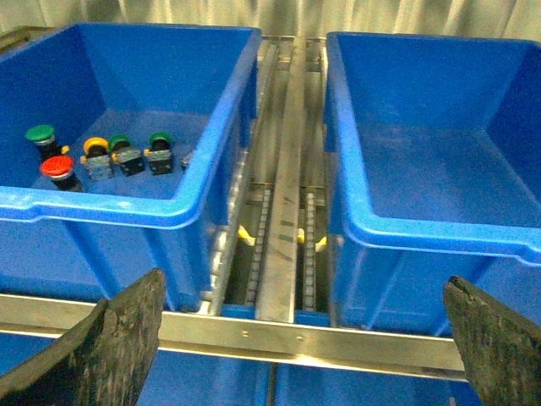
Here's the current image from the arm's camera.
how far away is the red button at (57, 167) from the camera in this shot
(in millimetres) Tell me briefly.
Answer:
From where the picture was taken, the red button at (57, 167) is about 477 millimetres away.
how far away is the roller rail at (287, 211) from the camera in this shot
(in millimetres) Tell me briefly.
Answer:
From where the picture was taken, the roller rail at (287, 211) is about 477 millimetres away.
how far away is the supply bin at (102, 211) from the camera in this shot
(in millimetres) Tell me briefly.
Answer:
From where the picture was taken, the supply bin at (102, 211) is about 246 millimetres away.
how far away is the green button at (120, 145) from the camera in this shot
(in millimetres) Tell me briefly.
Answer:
From where the picture was taken, the green button at (120, 145) is about 568 millimetres away.
